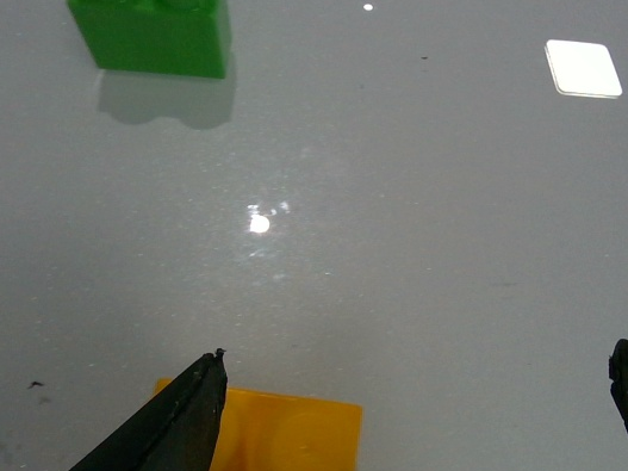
> Taking x as the pixel column, increasing rightward, which object would argmax over x return: the green brick seen at (154, 18) or the yellow block seen at (285, 453)?
the yellow block
> Which way should the camera pan to bring the green brick seen at (154, 18) to the middle of the frame: left or right?
left
> Would the green brick seen at (154, 18) need a longer hook than the yellow block seen at (285, 453) to pull it in to the camera?
yes
